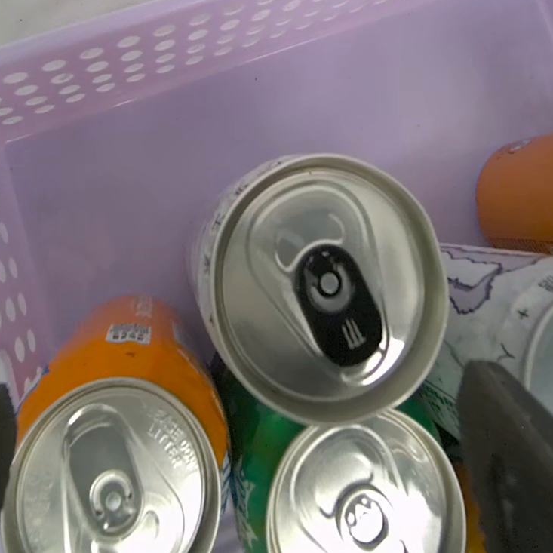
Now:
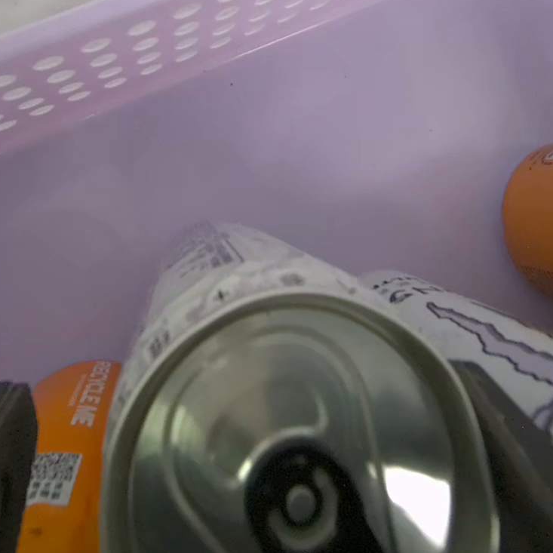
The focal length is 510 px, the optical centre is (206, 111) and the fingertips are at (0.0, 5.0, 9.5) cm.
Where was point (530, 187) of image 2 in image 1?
[498, 172]
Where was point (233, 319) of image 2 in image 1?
[286, 172]
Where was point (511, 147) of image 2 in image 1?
[485, 143]
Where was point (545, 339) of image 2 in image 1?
[495, 250]
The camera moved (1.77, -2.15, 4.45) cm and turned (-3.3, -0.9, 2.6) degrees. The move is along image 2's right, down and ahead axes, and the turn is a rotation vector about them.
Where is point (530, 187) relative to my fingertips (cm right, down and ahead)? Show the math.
In image 1: (498, 172)
Lens distortion: small
With the camera's turn undone = (498, 172) rotated by (3.3, 0.9, -2.6) degrees = (509, 129)
Shift in y = 129 - 187 = -58 px
Pixels from centre = 129 - 111 = 18 px
Depth = (focal length × move down - pixels from centre × move ahead) / shift = (510 × (-2.15) - 18 × 4.45) / (-58) = (-1096.5 - 80.1) / (-58) = -1176.6 / (-58) = 20.3 cm
Right of the camera ≈ 12.9 cm
Down from the camera ≈ 2.8 cm
Offset = (right, down, depth) - fingertips = (12.9, 2.8, 20.3) - (0.0, 5.0, 9.5) = (12.9, -2.2, 10.8) cm
Between the fingers? no
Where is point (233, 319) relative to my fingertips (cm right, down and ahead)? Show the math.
In image 1: (286, 172)
Lens distortion: small
With the camera's turn undone = (286, 172) rotated by (3.3, 0.9, -2.6) degrees = (296, 139)
Shift in y = 139 - 319 = -180 px
Pixels from centre = 139 - 111 = 28 px
Depth = (focal length × move down - pixels from centre × move ahead) / shift = (510 × (-2.15) - 28 × 4.45) / (-180) = (-1096.5 - 124.6) / (-180) = -1221.1 / (-180) = 6.8 cm
Right of the camera ≈ 0.3 cm
Down from the camera ≈ 2.6 cm
Offset = (right, down, depth) - fingertips = (0.3, 2.6, 6.8) - (0.0, 5.0, 9.5) = (0.3, -2.4, -2.7) cm
Between the fingers? no
